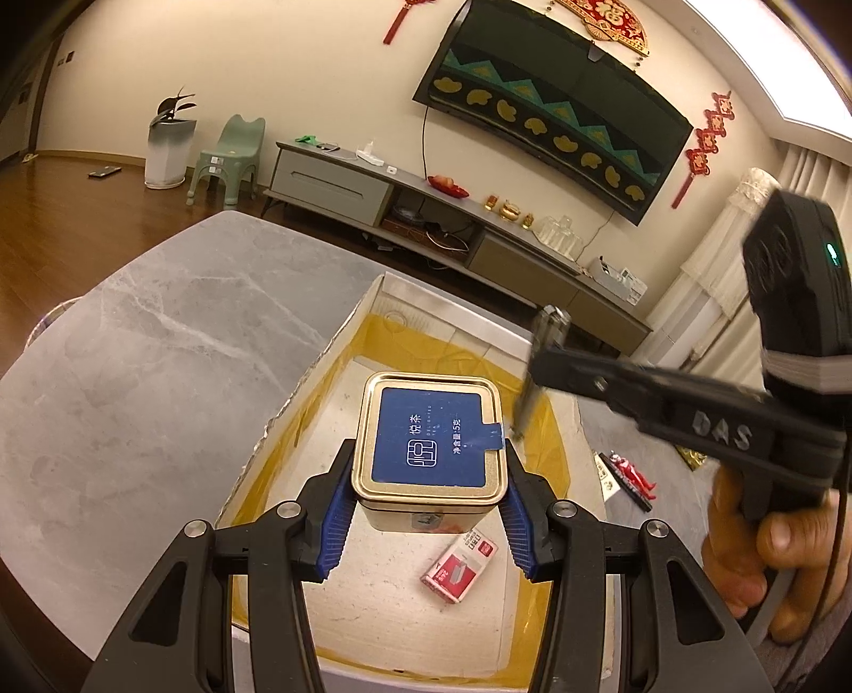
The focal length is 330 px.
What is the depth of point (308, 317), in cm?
40.8
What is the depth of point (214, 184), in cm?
154.1
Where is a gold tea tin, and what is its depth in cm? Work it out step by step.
Location: (430, 446)
Edges: (355, 449), (505, 458)
Size in the image = sqrt((505 - 355)**2 + (458 - 449)**2) = 150 px
Real size ~ 4.7 cm
Distance = focal length * real size / size in the image = 330 * 4.7 / 150 = 10.3 cm
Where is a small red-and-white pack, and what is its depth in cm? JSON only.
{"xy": [451, 576], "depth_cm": 22.4}
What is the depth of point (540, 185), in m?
1.558
